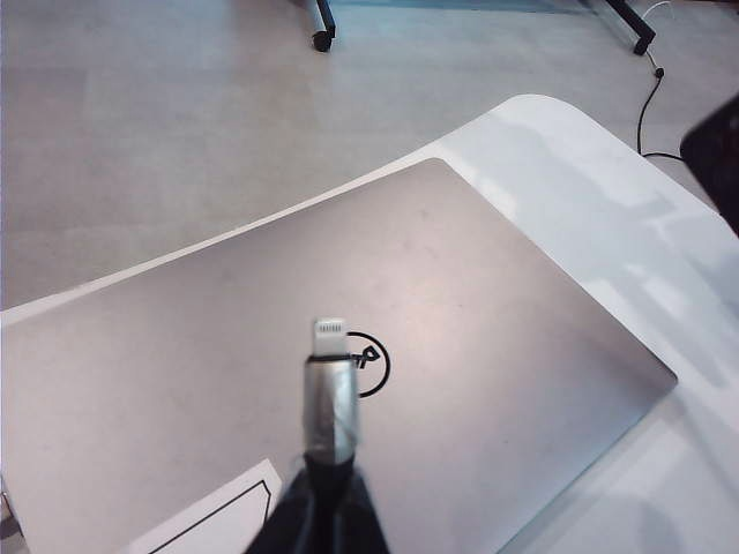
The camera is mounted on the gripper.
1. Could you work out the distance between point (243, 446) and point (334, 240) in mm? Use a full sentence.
distance from point (243, 446) to point (334, 240) is roughly 141mm
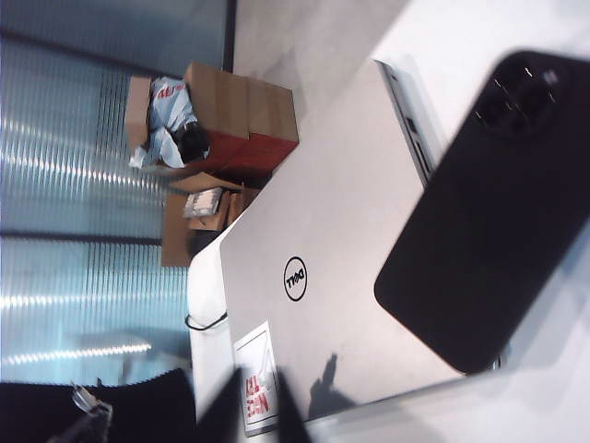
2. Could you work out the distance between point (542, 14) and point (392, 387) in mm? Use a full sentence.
distance from point (542, 14) to point (392, 387) is roughly 232mm
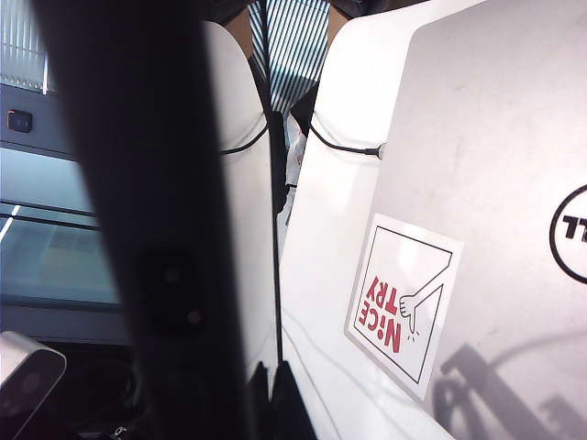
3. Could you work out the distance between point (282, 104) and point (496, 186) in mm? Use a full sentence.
distance from point (282, 104) to point (496, 186) is roughly 2088mm
